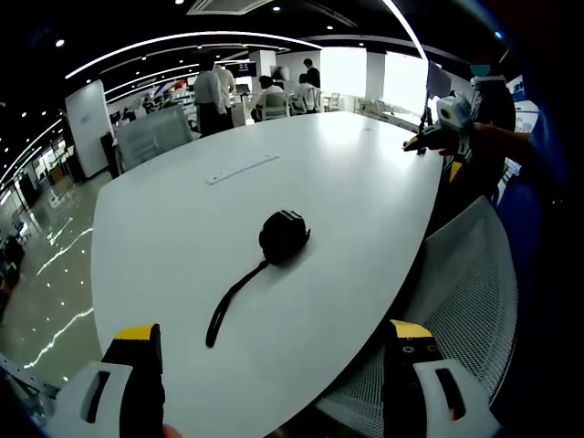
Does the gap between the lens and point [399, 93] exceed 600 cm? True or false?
False

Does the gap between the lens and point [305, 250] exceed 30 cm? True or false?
True

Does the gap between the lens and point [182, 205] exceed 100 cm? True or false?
False

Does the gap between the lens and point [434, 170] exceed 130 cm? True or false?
False

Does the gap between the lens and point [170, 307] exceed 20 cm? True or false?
True

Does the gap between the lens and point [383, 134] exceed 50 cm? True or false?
True

